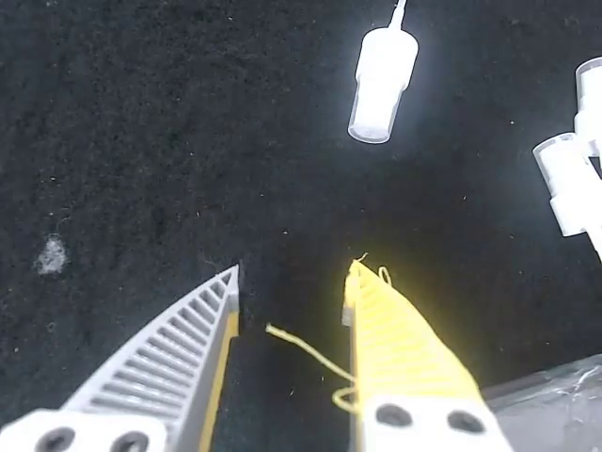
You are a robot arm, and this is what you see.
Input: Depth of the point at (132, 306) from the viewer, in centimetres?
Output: 15.6 cm
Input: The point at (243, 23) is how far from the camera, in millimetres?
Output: 189 mm
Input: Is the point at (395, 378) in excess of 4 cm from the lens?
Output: yes
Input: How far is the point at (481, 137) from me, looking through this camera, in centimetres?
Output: 19.4 cm
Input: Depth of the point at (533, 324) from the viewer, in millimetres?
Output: 178 mm
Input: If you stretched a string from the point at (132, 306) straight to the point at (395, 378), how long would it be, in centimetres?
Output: 10.4 cm
